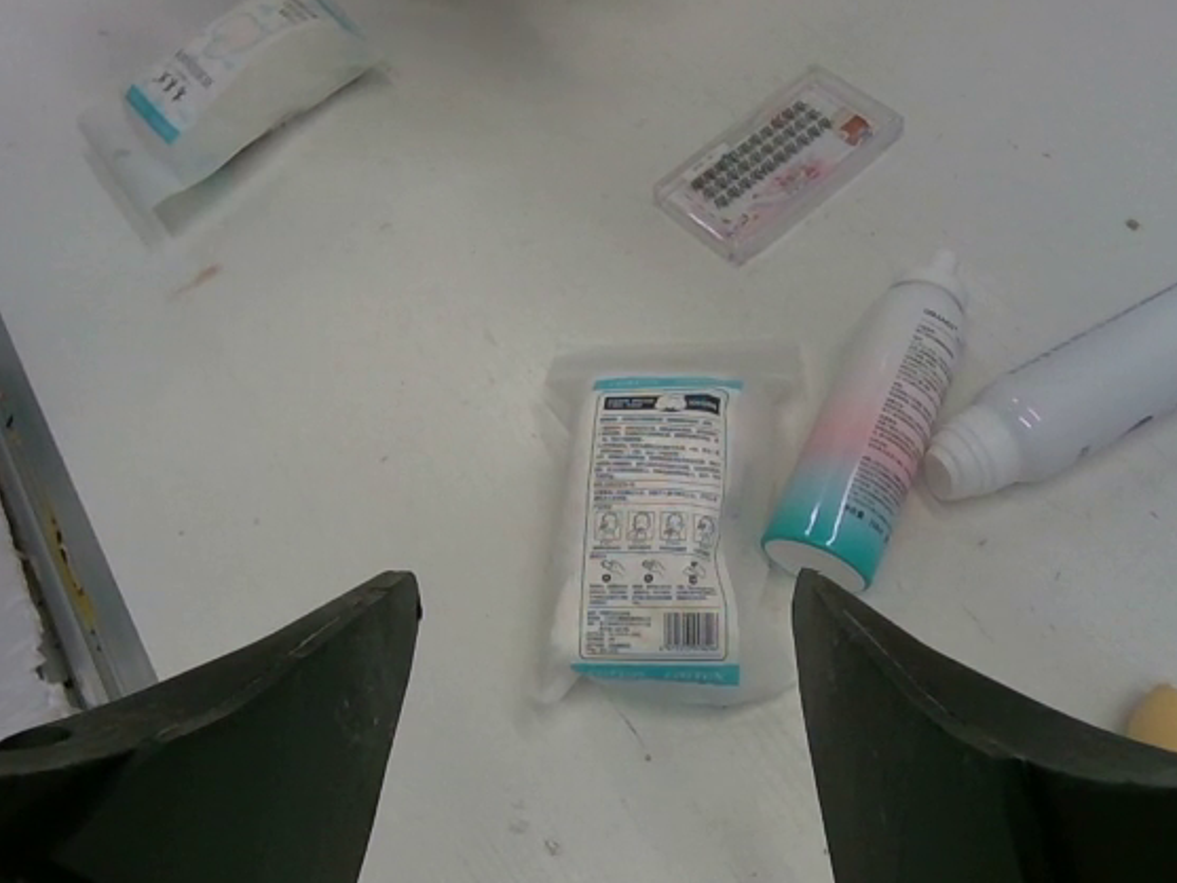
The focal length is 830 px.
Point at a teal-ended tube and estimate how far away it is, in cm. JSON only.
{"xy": [875, 438], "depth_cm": 31.3}
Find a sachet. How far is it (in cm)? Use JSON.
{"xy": [649, 533], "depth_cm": 30.8}
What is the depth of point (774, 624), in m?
0.320
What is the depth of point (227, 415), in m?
0.413
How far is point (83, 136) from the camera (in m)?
0.518
